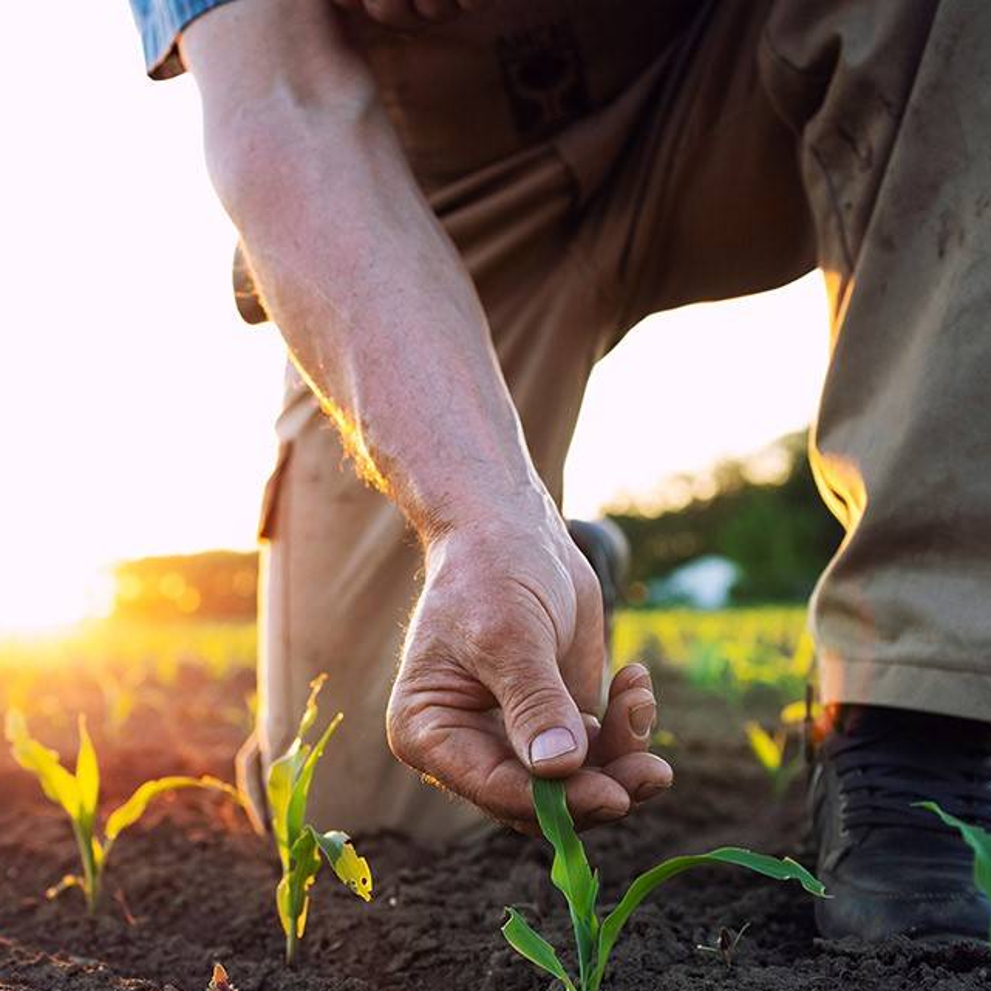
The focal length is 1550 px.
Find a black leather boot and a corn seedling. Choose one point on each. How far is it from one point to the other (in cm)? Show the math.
Black leather boot: at (908, 838), depth ≈ 77.5 cm
Corn seedling: at (616, 920), depth ≈ 62.2 cm
Gap across the image ≈ 17.0 cm
Depth gap = 77.5 - 62.2 = 15.3 cm
Straight-line distance = √(gap across the image² + depth gap²) = √(17.0² + 15.3²) = 22.9 cm
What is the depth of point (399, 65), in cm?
96.4
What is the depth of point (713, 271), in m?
1.073
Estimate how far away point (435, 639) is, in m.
0.597
